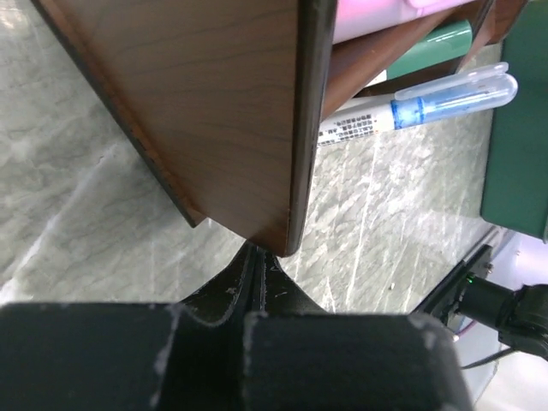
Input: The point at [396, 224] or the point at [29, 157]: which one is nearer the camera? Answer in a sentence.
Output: The nearer to the camera, of the point at [396, 224] and the point at [29, 157], is the point at [29, 157].
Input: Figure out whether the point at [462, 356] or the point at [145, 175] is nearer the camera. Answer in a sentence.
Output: Looking at the point at [145, 175] and the point at [462, 356], what sits nearer the lens is the point at [145, 175].
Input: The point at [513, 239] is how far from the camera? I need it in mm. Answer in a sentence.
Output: The point at [513, 239] has a depth from the camera of 663 mm.
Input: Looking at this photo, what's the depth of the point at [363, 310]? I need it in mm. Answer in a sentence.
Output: The point at [363, 310] appears at a camera distance of 348 mm.
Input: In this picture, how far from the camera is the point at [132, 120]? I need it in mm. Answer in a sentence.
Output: The image puts the point at [132, 120] at a depth of 146 mm.
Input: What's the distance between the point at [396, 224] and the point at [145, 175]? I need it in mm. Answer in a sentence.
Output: From the point at [396, 224] to the point at [145, 175] it is 265 mm.
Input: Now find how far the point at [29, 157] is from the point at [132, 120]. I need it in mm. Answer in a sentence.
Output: From the point at [132, 120] to the point at [29, 157] it is 44 mm.
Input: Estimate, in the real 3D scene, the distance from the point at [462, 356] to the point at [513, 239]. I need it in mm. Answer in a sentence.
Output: A straight line from the point at [462, 356] to the point at [513, 239] would be 253 mm long.
